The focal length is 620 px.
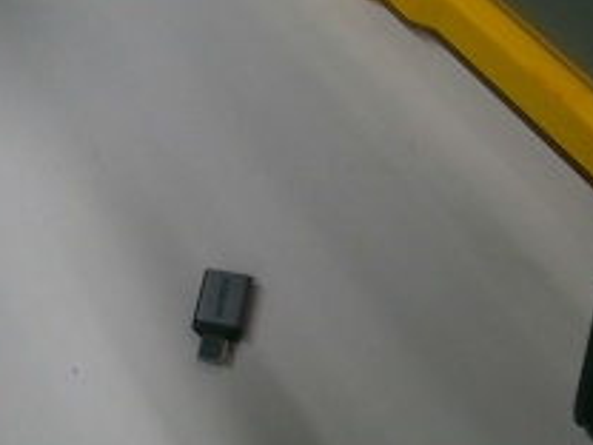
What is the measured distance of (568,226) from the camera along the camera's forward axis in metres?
0.199

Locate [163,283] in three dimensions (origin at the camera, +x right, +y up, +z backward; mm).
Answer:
(-41, -19, -187)

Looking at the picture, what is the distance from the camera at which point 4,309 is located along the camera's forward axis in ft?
0.597

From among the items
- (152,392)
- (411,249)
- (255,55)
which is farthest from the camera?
(255,55)

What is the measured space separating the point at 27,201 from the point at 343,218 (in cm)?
10.5

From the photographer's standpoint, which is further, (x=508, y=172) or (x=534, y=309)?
(x=508, y=172)

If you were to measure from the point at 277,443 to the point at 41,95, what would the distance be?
0.148 metres

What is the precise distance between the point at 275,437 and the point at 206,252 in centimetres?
5.9

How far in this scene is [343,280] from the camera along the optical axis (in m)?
0.189

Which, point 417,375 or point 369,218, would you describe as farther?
point 369,218

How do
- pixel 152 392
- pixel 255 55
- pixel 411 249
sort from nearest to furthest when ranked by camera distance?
1. pixel 152 392
2. pixel 411 249
3. pixel 255 55

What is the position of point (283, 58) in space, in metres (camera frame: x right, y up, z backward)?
(-0.005, 0.059, -0.227)

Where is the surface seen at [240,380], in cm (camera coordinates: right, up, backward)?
(-1.6, -4.5, -17.4)

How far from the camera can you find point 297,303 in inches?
7.30

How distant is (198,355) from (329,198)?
0.065 m

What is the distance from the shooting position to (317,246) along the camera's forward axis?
19.4cm

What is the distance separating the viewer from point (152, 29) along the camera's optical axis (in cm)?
23.3

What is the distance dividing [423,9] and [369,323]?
0.353 ft

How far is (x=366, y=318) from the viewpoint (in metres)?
0.184

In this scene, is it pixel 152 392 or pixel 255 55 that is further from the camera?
pixel 255 55

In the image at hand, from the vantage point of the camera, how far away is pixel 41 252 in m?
0.191

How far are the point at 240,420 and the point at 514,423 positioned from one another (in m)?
0.073

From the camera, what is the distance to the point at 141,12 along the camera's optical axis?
23.7cm
